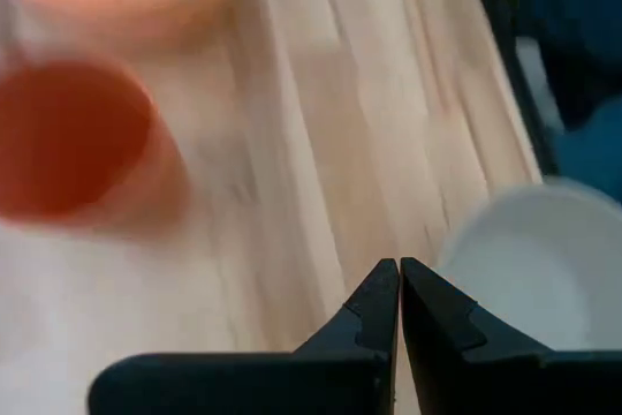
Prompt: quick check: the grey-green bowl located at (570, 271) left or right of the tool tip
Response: Going by the photo, right.

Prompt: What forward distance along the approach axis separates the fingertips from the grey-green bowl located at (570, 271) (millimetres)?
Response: I'd say 168 millimetres.

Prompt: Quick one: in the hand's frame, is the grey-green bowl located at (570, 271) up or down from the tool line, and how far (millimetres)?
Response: You'd move 91 millimetres down.

